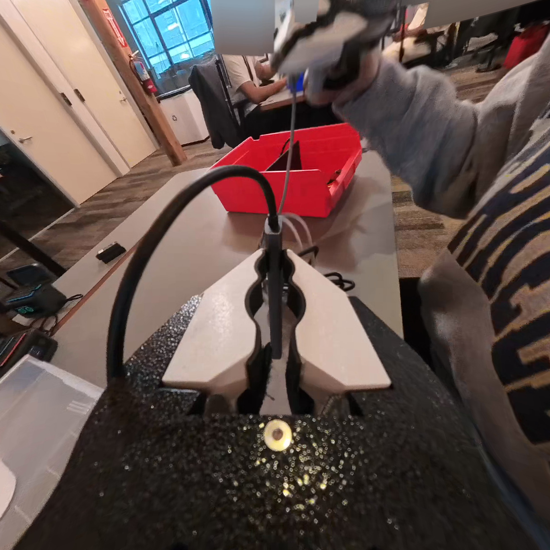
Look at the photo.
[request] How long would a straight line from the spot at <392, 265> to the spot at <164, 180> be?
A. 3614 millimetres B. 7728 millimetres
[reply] A
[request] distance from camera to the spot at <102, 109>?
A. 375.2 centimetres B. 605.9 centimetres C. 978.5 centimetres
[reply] A
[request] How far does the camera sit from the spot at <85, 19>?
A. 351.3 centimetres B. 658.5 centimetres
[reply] A
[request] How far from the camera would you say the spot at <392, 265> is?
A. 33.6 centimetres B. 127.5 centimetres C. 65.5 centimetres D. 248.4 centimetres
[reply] A
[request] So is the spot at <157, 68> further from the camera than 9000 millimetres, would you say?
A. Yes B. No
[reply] B
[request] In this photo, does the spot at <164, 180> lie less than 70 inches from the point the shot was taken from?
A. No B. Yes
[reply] A
